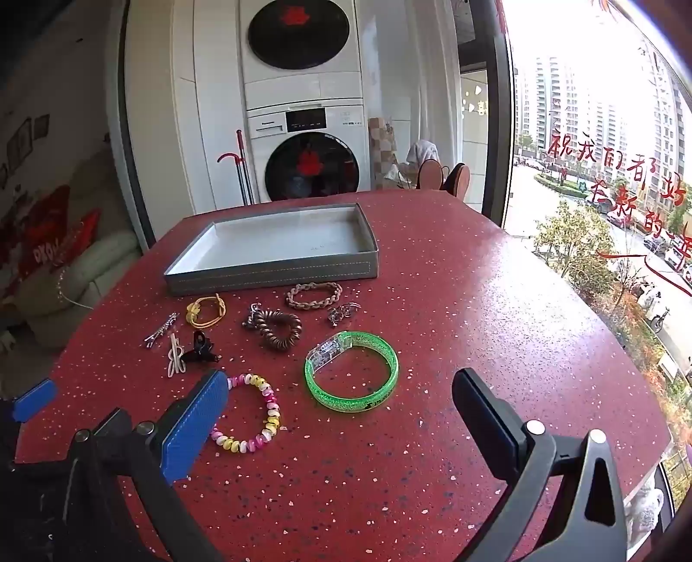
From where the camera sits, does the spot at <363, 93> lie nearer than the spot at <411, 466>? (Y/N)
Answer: N
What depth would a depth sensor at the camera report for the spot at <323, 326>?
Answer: Close to 26.3 centimeters.
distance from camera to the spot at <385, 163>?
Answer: Somewhere near 133.7 centimeters.
